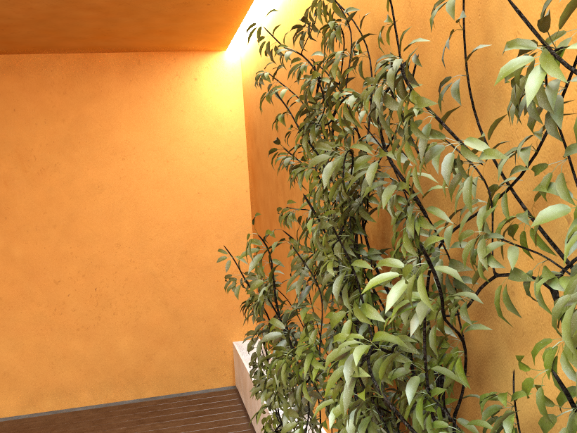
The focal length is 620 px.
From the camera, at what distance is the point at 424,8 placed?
1909 millimetres

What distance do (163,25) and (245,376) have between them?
2.73 meters

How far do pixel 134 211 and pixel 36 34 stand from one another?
1621mm

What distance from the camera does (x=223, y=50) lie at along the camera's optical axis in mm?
5491

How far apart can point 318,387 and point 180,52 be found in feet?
12.2

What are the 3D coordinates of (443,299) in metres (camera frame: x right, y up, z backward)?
(0.30, -0.16, -1.21)

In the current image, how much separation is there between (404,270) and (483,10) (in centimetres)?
81

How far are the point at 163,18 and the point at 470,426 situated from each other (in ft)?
11.8

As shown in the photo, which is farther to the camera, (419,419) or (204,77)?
(204,77)

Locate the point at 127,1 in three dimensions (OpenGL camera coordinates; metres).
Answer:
(-0.99, 1.33, -3.86)

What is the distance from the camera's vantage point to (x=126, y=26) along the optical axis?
447 cm

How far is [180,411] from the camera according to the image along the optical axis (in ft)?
16.7

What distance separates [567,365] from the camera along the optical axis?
111 cm

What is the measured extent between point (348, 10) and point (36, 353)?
4.58 m

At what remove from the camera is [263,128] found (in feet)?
15.5

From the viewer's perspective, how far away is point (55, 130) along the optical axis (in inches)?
206

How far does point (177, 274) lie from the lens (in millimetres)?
5520

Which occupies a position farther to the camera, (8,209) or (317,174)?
(8,209)

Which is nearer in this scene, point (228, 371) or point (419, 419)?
point (419, 419)

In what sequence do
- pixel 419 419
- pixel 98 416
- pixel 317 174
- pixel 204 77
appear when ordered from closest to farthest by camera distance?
1. pixel 419 419
2. pixel 317 174
3. pixel 98 416
4. pixel 204 77

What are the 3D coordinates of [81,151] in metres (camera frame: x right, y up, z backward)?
(-1.75, 0.55, -5.30)

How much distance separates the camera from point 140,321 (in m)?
5.47

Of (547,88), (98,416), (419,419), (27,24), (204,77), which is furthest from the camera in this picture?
(204,77)
